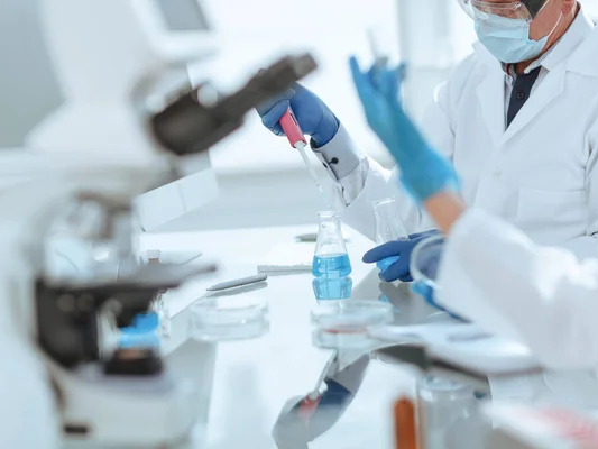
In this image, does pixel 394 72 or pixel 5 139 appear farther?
pixel 5 139

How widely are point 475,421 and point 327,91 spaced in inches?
105

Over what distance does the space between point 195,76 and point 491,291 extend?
1.82ft

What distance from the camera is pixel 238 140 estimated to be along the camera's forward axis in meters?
3.56

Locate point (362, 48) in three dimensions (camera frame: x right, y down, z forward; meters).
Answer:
(0.28, -0.76, 3.61)

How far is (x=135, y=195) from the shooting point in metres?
0.97

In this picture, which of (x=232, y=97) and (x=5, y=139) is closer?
(x=232, y=97)

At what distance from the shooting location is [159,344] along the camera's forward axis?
1338 mm

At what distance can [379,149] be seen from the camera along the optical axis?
3609 mm

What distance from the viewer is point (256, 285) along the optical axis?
1.78m

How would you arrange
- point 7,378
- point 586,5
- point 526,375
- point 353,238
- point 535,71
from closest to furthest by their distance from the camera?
point 7,378, point 526,375, point 535,71, point 353,238, point 586,5

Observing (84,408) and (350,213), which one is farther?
(350,213)

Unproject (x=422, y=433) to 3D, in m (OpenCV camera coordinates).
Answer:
(0.15, 0.25, 1.01)

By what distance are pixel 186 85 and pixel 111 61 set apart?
0.42 ft

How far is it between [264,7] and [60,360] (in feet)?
8.68

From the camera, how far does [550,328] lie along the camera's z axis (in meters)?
1.05

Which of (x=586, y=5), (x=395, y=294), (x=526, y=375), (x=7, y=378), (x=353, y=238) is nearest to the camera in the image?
(x=7, y=378)

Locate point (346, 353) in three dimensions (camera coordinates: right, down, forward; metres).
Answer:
(0.07, 0.19, 1.27)

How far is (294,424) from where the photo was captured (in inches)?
42.6

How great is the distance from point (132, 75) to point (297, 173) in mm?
2648

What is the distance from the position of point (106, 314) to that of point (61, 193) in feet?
0.68

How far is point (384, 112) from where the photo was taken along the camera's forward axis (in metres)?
1.14

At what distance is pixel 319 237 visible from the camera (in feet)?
5.95
